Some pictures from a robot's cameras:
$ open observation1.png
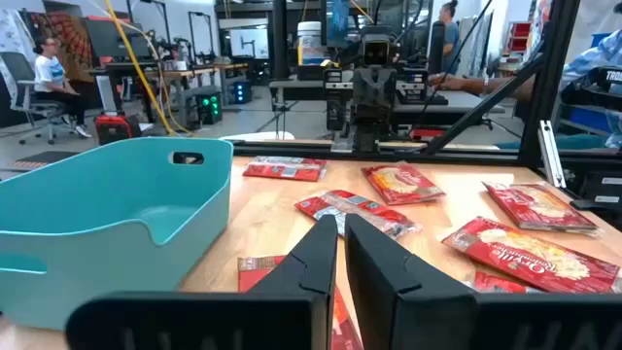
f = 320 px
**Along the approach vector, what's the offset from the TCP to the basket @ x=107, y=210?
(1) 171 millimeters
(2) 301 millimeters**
2

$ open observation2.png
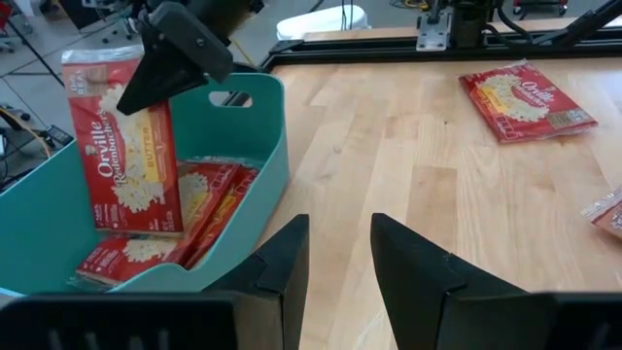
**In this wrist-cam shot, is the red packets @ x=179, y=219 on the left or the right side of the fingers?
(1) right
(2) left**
2

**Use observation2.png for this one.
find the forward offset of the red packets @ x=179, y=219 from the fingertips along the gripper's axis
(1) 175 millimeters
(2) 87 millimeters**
1

